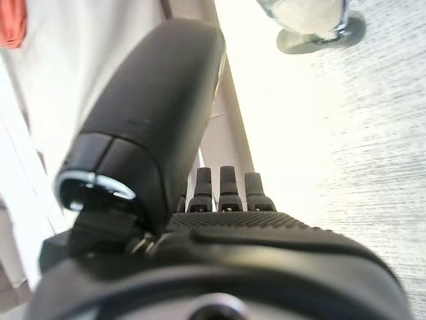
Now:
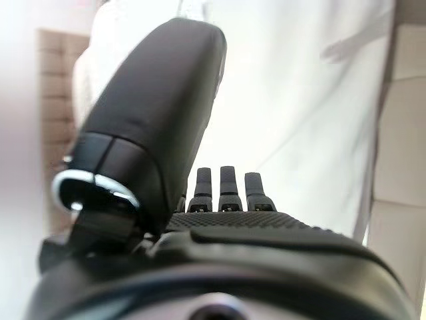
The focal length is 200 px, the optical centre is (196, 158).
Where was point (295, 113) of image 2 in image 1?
[103, 55]
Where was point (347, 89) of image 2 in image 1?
[138, 30]
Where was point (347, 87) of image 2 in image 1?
[137, 28]
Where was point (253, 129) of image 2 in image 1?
[80, 77]
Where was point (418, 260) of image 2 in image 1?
[239, 152]
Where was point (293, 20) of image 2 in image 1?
out of view
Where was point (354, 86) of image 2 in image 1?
[143, 27]
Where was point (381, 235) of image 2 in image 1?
[210, 142]
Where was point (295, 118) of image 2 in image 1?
[105, 59]
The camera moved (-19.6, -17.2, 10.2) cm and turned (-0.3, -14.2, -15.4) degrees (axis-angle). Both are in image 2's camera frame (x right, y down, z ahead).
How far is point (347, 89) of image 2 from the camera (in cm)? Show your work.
Same point in image 1: (138, 30)
Lens distortion: small
With the camera's turn undone = (138, 30) rotated by (0.3, 14.2, 15.4) degrees = (224, 27)
Shift in x = 224 - 347 = -123 px
Pixels from centre = 224 - 196 = 28 px
Depth = (focal length · move right - pixels from centre · move ahead) / shift = (200 · (-19.6) - 28 · 10.2) / (-123) = (-3920 - 285.6) / (-123) = -4205.6 / (-123) = 34.2 cm
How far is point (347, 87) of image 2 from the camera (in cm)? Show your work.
Same point in image 1: (137, 28)
Lens distortion: small
With the camera's turn undone = (137, 28) rotated by (0.3, 14.2, 15.4) degrees = (223, 25)
Shift in x = 223 - 347 = -124 px
Pixels from centre = 223 - 196 = 27 px
Depth = (focal length · move right - pixels from centre · move ahead) / shift = (200 · (-19.6) - 27 · 10.2) / (-124) = (-3920 - 275.4) / (-124) = -4195.4 / (-124) = 33.8 cm
